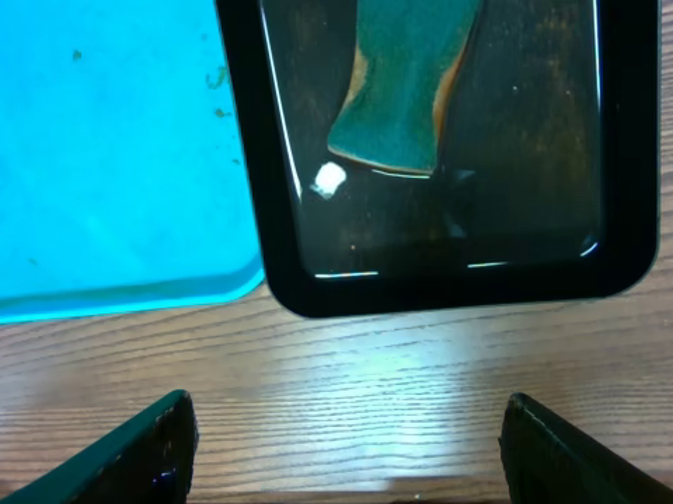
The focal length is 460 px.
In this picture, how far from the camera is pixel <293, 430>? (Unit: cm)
30.7
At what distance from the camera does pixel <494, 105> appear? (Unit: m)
0.234
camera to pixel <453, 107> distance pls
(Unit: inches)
9.4
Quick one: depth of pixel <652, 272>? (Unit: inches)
9.5
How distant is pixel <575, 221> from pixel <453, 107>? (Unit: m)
0.090
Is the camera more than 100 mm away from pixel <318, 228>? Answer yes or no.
yes
